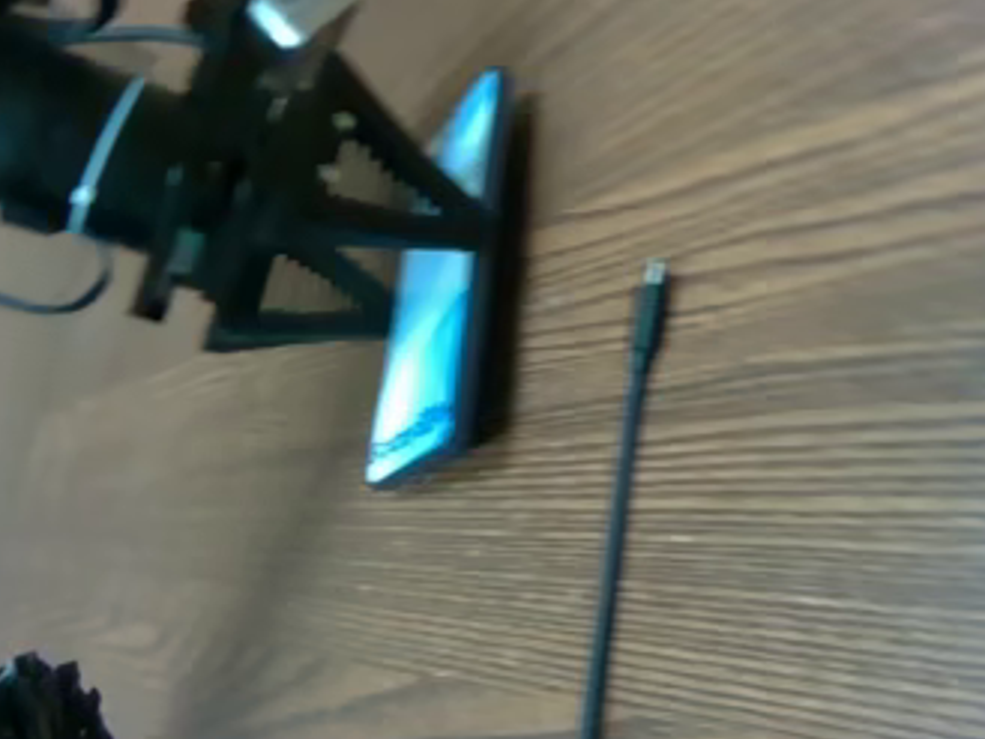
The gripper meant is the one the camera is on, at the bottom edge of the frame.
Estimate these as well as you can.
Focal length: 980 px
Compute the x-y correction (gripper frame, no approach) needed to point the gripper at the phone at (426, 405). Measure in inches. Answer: 1.9 inches to the left, 3.1 inches down
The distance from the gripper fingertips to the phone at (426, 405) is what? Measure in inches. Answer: Around 9.5 inches
